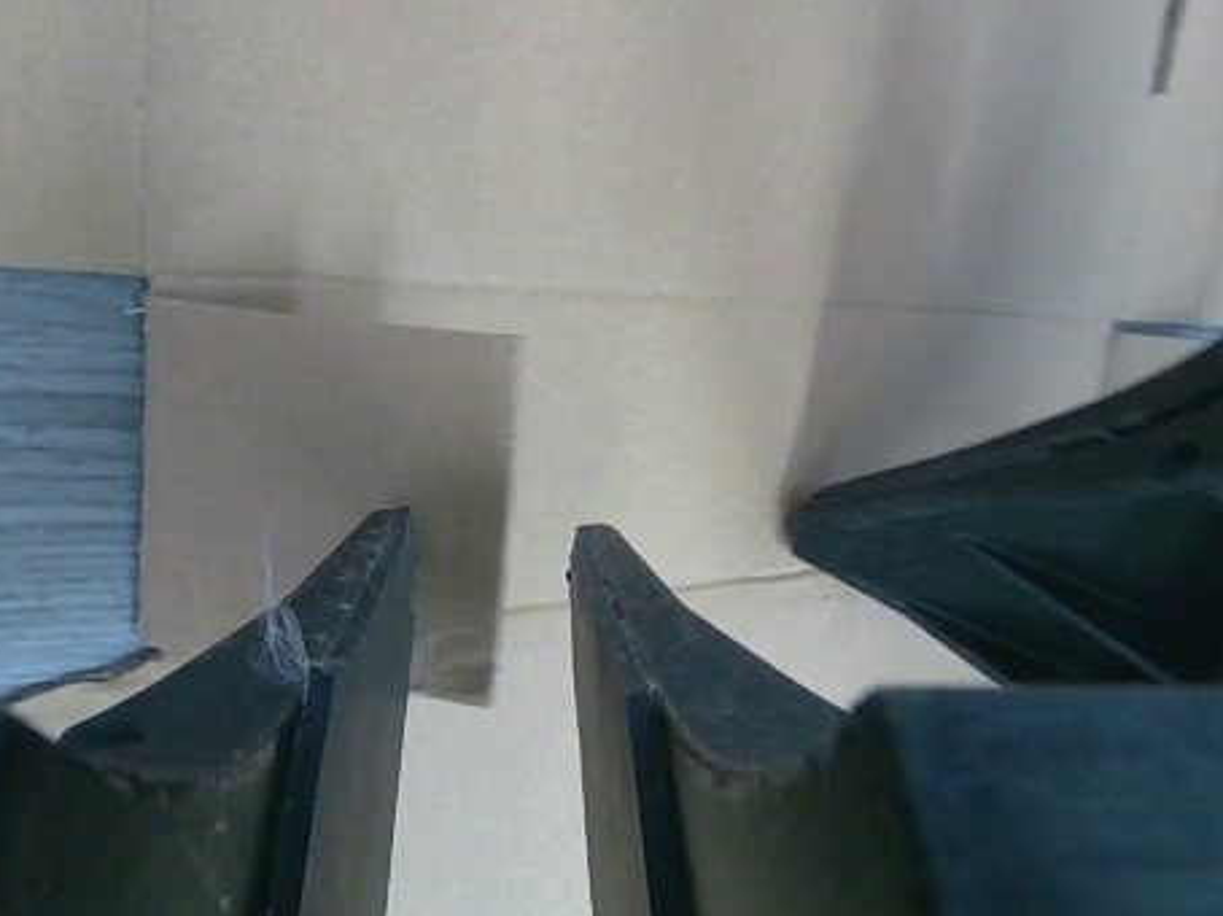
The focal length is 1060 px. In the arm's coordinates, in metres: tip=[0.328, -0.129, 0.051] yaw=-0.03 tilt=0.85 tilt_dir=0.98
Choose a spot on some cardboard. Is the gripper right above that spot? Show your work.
Cardboard: at (289, 424)
Going straight down, the gripper lands at: (453, 514)
Error right in the image ≈ -0.019 m
Error up in the image ≈ 0.012 m
Image right, in the arm's axes = (cos(yaw), sin(yaw)) = (cos(-0.03), sin(-0.03)) = (1.000, -0.030)
Image up, in the arm's axes = (-sin(yaw), cos(yaw)) = (0.030, 1.000)
Move = error right × image right + error up × image up = -0.019 × (1.000, -0.030) + 0.012 × (0.030, 1.000) = (-0.019, 0.013) m
New position = tip + move = (0.328, -0.129) + (-0.019, 0.013) = (0.309, -0.116) m
Length of the move = √((-0.019)² + 0.013²) = 0.023 m
Lined up (within 0.02 m)? 0.023 ≥ 0.02, so no
